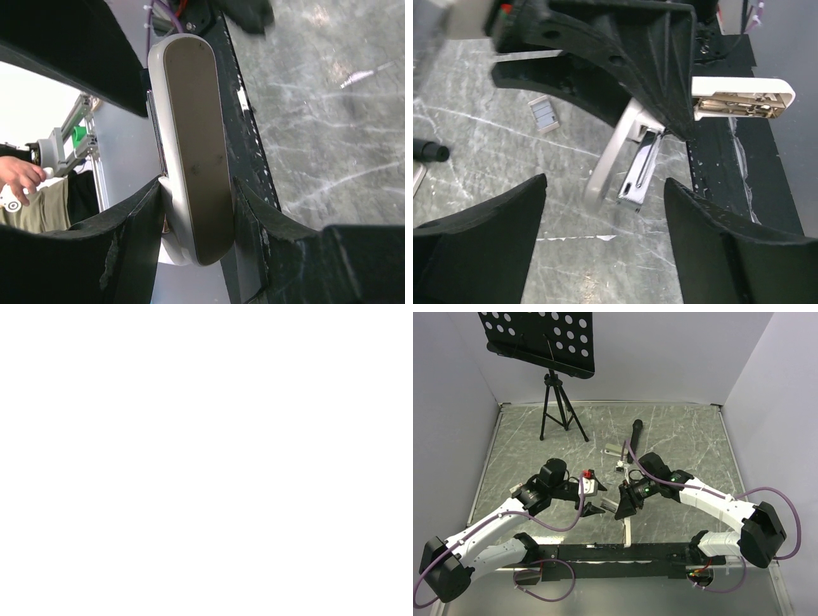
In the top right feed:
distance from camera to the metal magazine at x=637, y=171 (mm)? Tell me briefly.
About 137 millimetres.

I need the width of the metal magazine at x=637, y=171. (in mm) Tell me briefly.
14 millimetres

